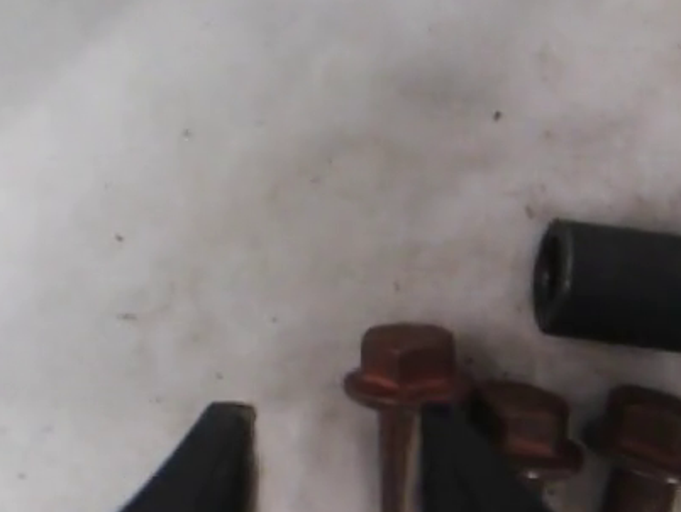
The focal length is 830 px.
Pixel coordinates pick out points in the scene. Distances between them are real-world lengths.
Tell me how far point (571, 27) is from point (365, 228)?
0.153 feet

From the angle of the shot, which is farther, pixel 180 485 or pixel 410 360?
pixel 410 360

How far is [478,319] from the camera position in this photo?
140 mm

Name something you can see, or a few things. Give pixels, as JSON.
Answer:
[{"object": "outermost bolt", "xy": [400, 499]}]

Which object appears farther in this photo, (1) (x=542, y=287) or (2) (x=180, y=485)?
(1) (x=542, y=287)

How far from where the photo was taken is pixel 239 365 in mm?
142

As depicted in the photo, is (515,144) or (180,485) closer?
(180,485)

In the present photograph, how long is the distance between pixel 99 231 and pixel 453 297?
0.061 meters

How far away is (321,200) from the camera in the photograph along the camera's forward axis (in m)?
0.139

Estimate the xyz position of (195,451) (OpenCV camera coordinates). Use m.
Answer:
(-0.017, 0.023, 0.097)

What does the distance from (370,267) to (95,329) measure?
0.157 feet

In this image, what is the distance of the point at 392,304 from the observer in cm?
14.0

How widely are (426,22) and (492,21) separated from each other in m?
0.011

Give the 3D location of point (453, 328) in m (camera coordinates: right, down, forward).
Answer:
(0.019, 0.012, 0.140)

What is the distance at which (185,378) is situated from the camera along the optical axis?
14.2 centimetres

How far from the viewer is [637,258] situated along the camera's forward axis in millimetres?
125

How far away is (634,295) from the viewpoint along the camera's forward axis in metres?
0.124

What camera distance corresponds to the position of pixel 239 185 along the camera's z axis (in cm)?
13.9
